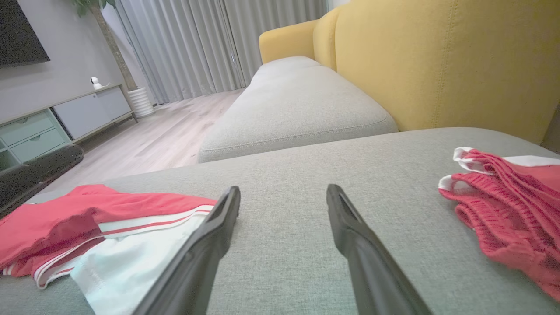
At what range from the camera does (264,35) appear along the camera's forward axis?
2581mm

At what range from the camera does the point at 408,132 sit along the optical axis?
389 millimetres

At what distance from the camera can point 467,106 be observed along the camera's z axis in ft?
1.456

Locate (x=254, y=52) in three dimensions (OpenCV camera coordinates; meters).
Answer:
(-0.395, -1.878, 3.267)

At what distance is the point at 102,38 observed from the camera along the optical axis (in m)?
2.727

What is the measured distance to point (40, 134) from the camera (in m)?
1.647

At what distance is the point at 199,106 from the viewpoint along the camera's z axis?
9.498 feet

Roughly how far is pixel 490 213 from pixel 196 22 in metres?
3.951

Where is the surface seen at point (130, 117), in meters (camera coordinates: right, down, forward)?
(-2.046, -0.797, 2.904)

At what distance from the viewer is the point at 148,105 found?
2.995 metres

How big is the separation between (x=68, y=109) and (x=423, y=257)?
8.981 ft

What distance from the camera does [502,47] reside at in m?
0.378

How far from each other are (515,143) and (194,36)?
3.888 metres

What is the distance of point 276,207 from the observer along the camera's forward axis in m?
0.245

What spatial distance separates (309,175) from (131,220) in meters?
0.222

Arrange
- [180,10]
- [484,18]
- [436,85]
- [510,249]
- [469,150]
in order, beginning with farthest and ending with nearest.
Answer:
[180,10] → [436,85] → [484,18] → [469,150] → [510,249]

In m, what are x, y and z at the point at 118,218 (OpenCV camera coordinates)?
(-0.184, 0.049, 0.241)

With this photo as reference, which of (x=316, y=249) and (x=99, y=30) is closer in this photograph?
(x=316, y=249)

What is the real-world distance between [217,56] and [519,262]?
3869 mm

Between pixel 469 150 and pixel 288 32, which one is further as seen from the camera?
pixel 288 32

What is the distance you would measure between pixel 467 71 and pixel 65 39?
11.663 ft

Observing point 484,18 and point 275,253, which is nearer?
point 275,253

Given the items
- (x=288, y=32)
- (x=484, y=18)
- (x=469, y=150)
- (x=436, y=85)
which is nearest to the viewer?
(x=469, y=150)
